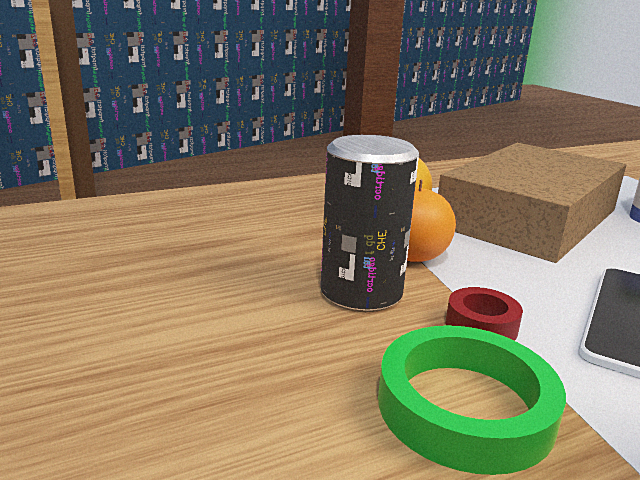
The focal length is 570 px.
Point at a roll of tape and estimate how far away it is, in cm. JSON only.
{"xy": [463, 433], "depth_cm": 28.2}
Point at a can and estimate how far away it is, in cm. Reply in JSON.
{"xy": [367, 220], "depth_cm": 39.7}
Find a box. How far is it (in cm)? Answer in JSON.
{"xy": [532, 198], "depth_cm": 51.9}
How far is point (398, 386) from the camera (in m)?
0.314
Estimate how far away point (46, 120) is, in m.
2.557
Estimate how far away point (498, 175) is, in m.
0.577
